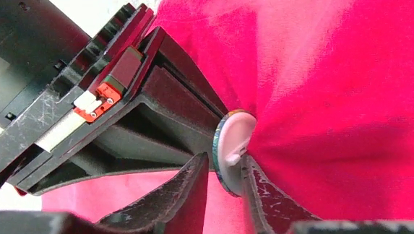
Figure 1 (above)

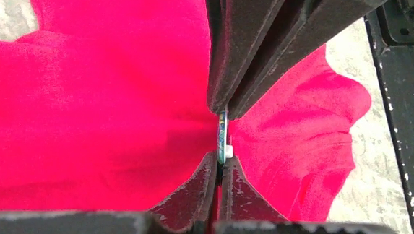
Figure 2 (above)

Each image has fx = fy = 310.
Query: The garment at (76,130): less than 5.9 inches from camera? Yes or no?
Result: No
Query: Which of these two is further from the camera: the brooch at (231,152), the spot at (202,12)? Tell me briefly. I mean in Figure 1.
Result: The spot at (202,12), by depth.
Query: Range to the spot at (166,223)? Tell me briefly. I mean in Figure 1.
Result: That's 2.7 inches.
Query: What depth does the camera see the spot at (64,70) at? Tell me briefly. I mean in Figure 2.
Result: Approximately 8.0 inches.
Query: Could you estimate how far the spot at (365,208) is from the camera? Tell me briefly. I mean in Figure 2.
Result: 9.3 inches, roughly.
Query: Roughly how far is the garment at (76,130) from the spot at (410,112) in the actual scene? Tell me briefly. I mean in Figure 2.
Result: Around 10.6 inches, point to point.
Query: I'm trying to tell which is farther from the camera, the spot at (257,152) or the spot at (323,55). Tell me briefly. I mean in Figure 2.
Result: the spot at (323,55)
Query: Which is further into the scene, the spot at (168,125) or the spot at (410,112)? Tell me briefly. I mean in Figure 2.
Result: That would be the spot at (410,112).
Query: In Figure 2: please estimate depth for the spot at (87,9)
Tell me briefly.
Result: Roughly 8.5 inches.
